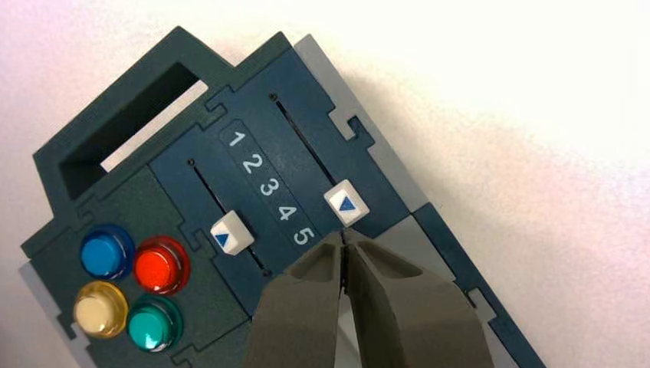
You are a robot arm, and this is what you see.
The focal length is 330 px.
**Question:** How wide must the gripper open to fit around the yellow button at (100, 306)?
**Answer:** 0.027 metres

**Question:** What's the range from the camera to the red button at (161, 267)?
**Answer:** 0.169 metres

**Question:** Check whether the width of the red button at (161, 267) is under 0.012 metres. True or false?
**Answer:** False

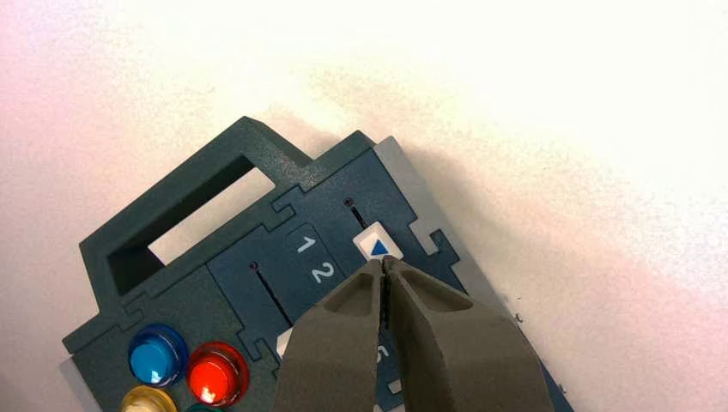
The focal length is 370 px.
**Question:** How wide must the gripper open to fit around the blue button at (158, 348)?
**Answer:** 0.028 metres

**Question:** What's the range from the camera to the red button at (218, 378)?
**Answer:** 0.173 metres

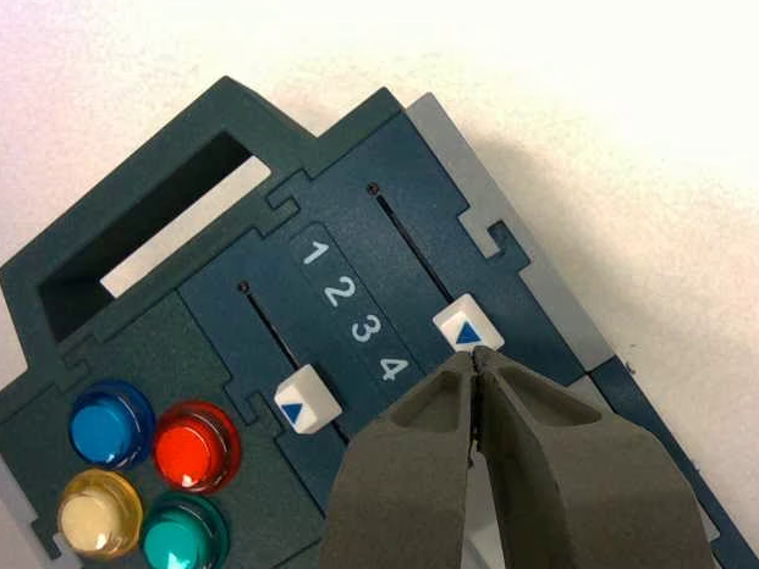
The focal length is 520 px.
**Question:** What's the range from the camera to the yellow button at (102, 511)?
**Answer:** 0.182 metres

